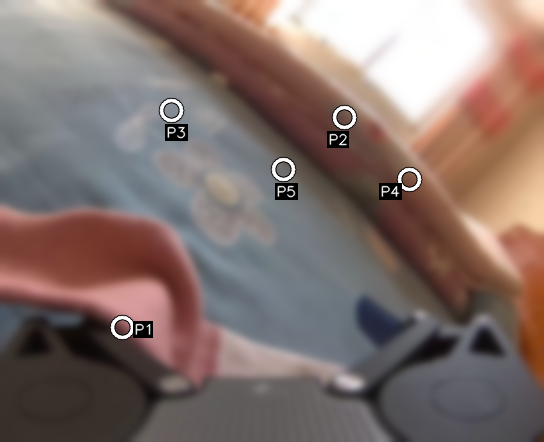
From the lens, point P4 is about 77 centimeters away.
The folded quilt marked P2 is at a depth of 74 centimeters.
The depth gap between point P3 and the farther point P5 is 15 centimeters.
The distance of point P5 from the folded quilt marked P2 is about 30 centimeters.
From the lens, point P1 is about 8 centimeters away.
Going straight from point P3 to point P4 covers 65 centimeters.
